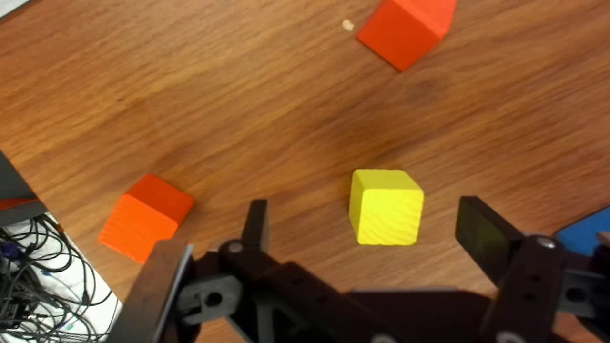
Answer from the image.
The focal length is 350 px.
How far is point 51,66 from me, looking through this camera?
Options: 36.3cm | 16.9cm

16.9cm

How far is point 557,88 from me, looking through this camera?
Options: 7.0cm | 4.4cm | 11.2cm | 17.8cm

17.8cm

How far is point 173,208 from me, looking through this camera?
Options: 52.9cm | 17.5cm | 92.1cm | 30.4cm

17.5cm

